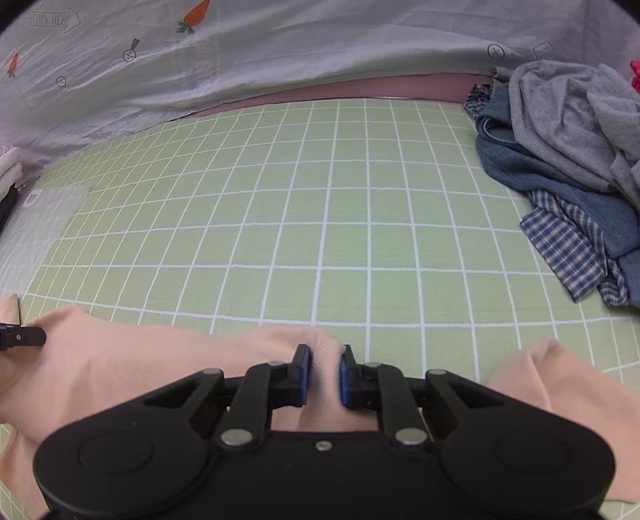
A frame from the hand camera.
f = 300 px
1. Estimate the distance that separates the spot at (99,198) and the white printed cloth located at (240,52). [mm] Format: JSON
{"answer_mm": 309}
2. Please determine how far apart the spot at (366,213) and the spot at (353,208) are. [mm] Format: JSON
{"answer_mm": 13}
